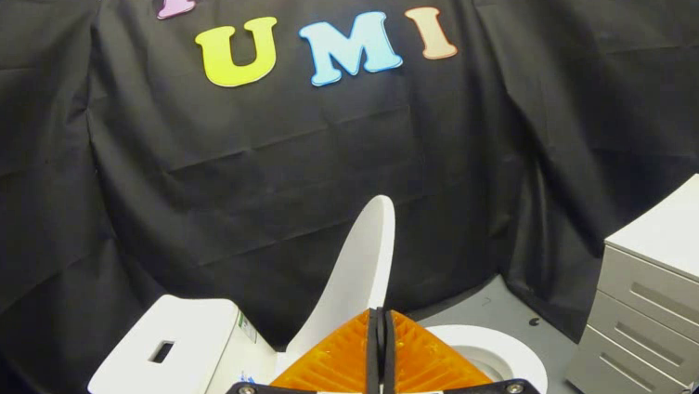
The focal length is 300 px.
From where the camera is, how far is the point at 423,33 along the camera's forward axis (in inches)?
41.14

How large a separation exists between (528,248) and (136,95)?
1684 mm

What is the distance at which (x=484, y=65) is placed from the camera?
1060mm

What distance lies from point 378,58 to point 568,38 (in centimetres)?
74.8

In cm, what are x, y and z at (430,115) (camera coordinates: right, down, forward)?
(30.4, -35.7, 109.4)

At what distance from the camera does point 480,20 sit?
1037 mm

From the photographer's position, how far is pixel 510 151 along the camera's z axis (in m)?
1.106

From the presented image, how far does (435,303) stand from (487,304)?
0.717ft

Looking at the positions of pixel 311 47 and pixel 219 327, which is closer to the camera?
pixel 219 327

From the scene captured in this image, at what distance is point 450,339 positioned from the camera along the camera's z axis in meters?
0.461

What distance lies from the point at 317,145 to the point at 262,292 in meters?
0.637

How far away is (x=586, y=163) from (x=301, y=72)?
110.7 centimetres

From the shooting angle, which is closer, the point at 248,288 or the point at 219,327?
the point at 219,327

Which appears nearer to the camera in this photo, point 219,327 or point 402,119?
point 219,327

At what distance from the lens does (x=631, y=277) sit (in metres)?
0.326

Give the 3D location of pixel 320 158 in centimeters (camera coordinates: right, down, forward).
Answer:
(-10.1, -15.2, 104.4)

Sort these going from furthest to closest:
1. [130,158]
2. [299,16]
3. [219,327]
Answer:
[299,16] → [130,158] → [219,327]

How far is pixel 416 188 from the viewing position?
1.109m

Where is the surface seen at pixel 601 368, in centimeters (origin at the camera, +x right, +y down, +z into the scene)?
(52.6, 44.9, 37.8)

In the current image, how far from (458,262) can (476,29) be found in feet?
3.807

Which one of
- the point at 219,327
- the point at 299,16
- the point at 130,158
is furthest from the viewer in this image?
the point at 299,16

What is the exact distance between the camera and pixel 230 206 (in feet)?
3.265

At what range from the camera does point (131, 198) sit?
862 mm
